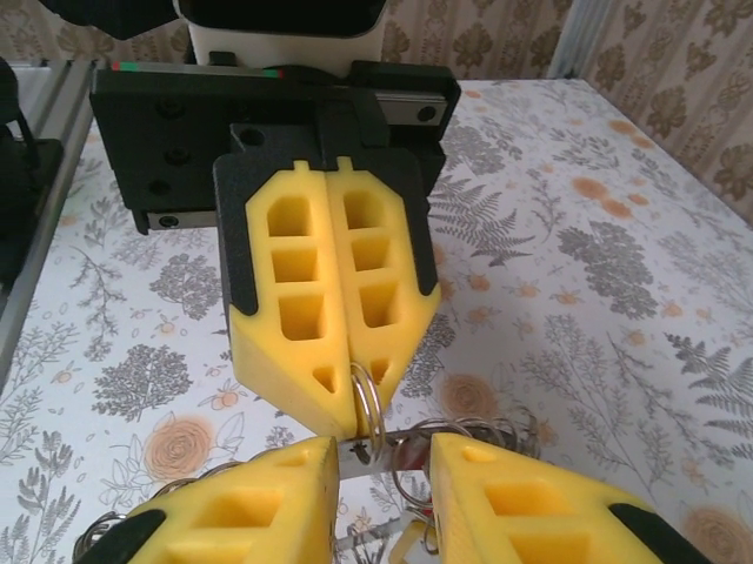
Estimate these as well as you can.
fingers to the flat silvery key blade @ (374, 454) forward along the approach axis (centimetres) ... 1
